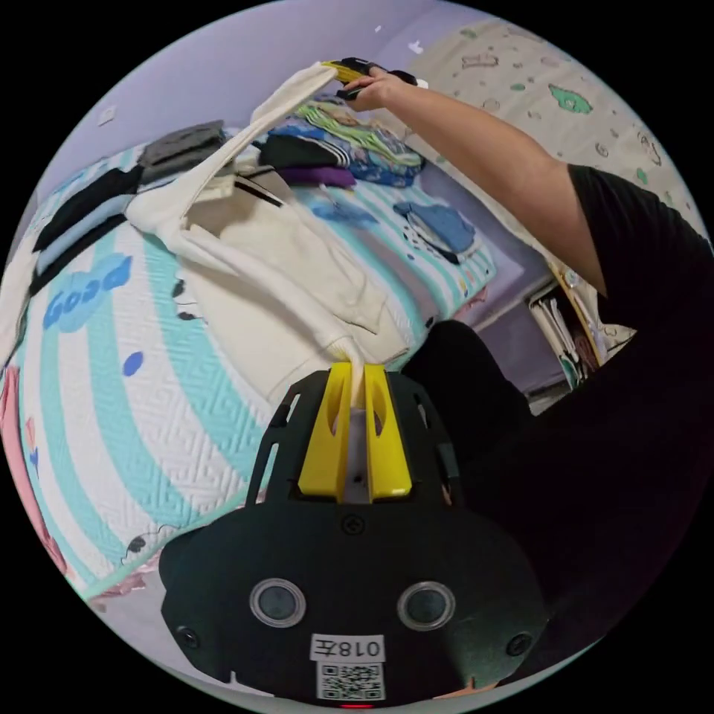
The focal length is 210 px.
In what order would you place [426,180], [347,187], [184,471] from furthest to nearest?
[426,180] > [347,187] > [184,471]

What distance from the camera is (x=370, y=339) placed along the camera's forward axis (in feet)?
1.22

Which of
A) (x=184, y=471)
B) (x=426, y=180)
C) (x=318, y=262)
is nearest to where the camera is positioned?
(x=184, y=471)

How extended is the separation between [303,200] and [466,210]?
95.9 cm

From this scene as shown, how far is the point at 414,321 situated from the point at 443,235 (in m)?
0.52

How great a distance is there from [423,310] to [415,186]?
1146 millimetres

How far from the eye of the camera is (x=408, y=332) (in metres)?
0.48

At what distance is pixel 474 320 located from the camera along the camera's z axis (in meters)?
1.28

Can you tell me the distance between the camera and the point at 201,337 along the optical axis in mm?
257

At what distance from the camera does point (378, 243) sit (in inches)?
23.37

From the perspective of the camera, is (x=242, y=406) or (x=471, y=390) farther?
(x=471, y=390)

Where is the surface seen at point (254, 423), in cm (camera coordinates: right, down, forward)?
(-14.7, 8.4, 26.4)

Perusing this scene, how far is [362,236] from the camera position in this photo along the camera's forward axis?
572 mm

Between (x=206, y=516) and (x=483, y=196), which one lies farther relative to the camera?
(x=483, y=196)

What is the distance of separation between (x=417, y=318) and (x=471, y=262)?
67.2 centimetres

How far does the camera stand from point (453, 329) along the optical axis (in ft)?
1.77

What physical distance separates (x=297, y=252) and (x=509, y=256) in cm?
121.8

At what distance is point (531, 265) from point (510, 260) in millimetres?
133

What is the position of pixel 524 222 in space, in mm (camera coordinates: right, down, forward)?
(851, -726, 727)

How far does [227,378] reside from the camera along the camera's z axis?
25.4 cm

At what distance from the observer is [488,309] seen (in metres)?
1.21

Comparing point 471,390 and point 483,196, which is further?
point 483,196

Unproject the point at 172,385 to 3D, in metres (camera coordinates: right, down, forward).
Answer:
(-0.251, 0.029, 0.211)
